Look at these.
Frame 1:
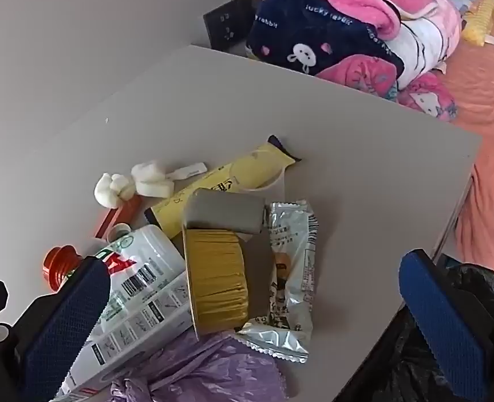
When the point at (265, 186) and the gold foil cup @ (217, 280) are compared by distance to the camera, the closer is the gold foil cup @ (217, 280).
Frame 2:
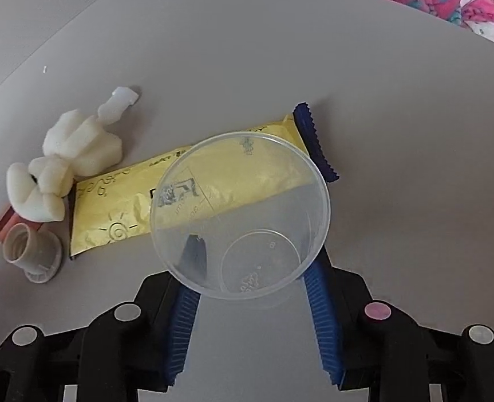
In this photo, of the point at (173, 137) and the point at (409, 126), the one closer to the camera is the point at (409, 126).
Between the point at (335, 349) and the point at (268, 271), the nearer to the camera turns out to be the point at (335, 349).
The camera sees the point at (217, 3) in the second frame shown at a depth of 263 millimetres.
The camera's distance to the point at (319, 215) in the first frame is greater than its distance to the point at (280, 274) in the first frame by 43 millimetres.
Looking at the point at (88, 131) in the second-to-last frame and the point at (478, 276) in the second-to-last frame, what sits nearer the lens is the point at (478, 276) in the second-to-last frame.
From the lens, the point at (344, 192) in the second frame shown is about 163 millimetres away.
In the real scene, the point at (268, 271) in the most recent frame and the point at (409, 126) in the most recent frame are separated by 105 millimetres, point to point.
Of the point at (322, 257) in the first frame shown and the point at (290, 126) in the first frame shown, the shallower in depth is the point at (322, 257) in the first frame shown.
